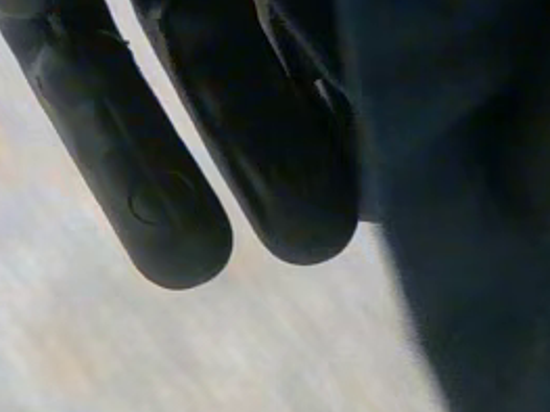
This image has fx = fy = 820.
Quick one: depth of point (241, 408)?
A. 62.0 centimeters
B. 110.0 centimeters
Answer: A.
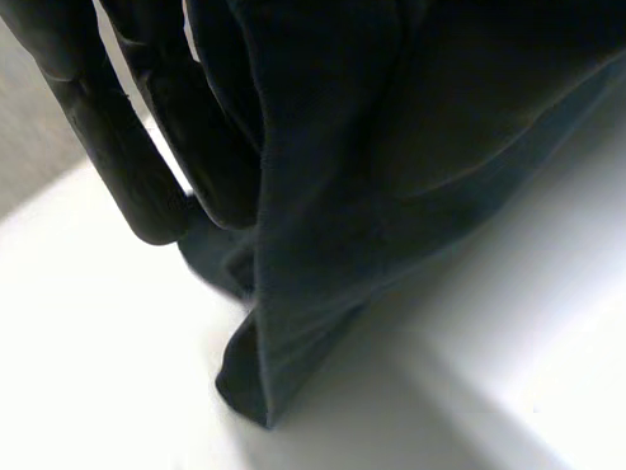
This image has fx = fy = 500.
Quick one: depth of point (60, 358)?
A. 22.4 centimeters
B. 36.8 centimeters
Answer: B.
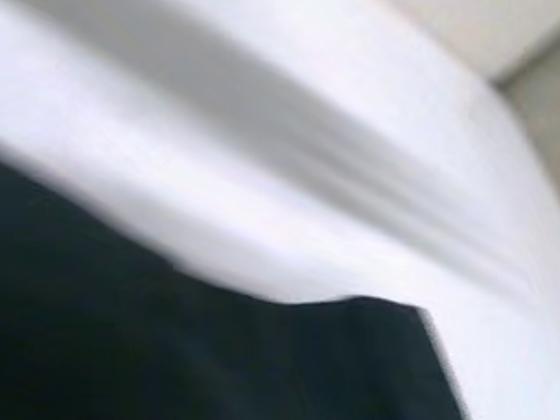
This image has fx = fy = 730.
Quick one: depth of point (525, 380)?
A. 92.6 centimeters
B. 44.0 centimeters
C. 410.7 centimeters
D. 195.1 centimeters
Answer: B.
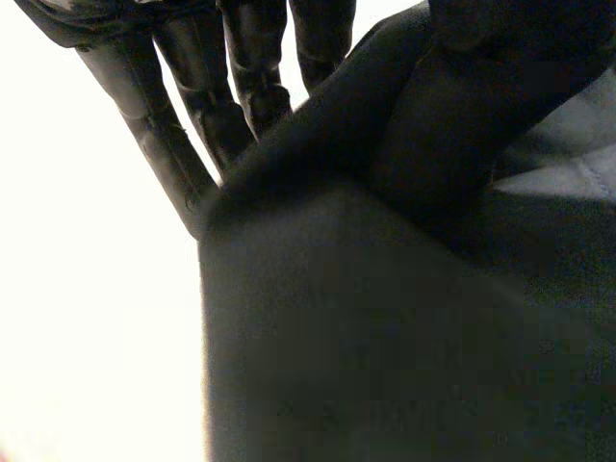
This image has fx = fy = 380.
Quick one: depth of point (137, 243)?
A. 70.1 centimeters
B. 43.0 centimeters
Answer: A.
